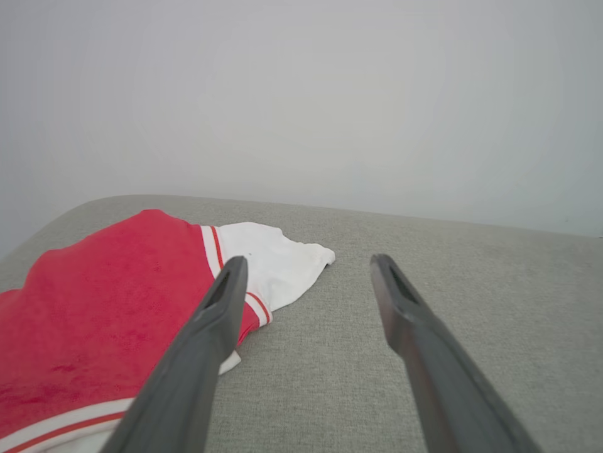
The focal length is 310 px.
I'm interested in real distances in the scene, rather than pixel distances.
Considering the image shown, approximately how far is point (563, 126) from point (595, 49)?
0.13 meters

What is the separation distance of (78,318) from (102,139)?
457 millimetres

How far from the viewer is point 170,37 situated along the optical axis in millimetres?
459

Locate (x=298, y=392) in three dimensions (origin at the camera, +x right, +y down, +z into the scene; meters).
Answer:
(-0.002, 0.115, 0.216)

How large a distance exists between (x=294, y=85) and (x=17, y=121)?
490 millimetres

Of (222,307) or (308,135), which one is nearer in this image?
(222,307)

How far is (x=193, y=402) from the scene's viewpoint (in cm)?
6.8

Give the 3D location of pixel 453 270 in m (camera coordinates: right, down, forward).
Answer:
(0.168, 0.049, 0.338)

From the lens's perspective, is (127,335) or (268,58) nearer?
(127,335)

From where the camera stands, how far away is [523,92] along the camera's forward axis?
1.699 feet

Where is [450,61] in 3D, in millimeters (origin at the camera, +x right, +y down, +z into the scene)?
(243, -270, 488)

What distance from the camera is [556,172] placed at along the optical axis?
1.964ft

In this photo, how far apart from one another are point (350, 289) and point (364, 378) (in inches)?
3.52

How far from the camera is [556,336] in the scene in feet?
0.87

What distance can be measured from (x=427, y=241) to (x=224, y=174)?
0.38 m

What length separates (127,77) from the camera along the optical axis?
0.49 meters

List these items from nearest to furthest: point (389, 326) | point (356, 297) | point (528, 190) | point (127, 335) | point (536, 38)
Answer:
point (389, 326) → point (127, 335) → point (356, 297) → point (536, 38) → point (528, 190)

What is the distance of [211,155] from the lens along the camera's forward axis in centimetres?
56.5

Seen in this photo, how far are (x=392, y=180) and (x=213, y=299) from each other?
56.3 cm

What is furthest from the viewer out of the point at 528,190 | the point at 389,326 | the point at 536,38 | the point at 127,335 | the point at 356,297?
the point at 528,190

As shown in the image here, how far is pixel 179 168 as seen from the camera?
1.899 ft

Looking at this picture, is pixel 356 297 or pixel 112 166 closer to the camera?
pixel 356 297

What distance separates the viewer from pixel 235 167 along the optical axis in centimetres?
57.7
